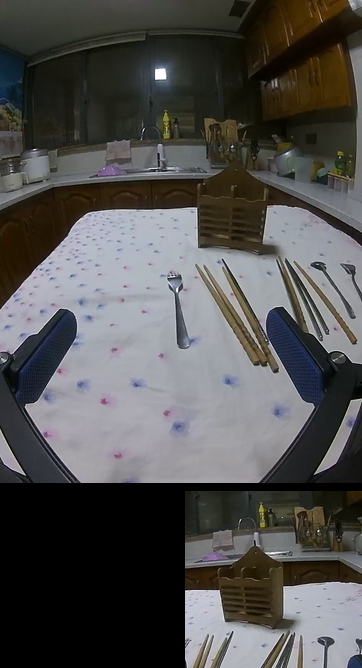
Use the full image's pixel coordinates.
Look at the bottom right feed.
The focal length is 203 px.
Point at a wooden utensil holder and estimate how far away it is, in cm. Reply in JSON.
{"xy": [250, 591], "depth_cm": 46.2}
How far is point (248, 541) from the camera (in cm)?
198.3
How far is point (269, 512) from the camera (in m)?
1.909
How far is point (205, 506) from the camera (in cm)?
211.3
